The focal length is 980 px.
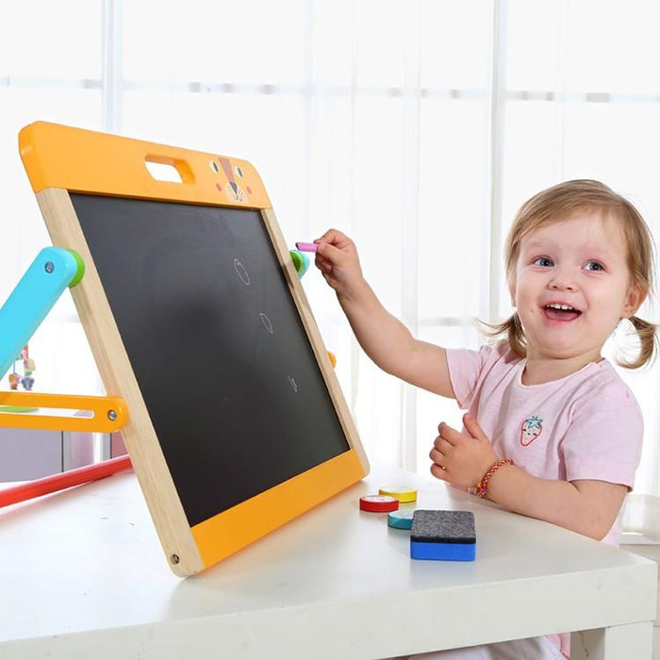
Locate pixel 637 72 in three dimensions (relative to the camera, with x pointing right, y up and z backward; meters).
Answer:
(0.92, 0.77, -2.92)

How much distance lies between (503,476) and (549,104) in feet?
7.14

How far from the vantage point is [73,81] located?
269 cm

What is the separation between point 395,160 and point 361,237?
24cm

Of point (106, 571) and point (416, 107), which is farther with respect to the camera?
point (416, 107)

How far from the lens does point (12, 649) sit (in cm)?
55

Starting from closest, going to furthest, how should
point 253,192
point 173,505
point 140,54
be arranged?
point 173,505
point 253,192
point 140,54

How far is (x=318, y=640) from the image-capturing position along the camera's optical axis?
62 centimetres

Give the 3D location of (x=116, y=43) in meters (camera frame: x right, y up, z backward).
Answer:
(-0.59, 0.79, -2.69)

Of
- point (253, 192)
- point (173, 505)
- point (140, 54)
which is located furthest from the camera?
point (140, 54)

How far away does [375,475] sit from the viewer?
1.06m

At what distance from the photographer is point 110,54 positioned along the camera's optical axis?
8.79 ft

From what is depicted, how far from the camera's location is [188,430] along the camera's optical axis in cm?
74

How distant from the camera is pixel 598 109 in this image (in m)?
2.91

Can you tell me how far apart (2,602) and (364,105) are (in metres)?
2.34

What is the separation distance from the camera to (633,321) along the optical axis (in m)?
1.29

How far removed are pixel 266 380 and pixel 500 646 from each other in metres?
0.31

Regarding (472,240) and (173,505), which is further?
(472,240)

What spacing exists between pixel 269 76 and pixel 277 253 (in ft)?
6.00

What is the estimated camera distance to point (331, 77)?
9.04ft

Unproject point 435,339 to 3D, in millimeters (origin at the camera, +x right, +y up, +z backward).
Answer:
(311, -29, -2895)

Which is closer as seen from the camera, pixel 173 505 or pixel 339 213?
pixel 173 505

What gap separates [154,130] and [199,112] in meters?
0.14
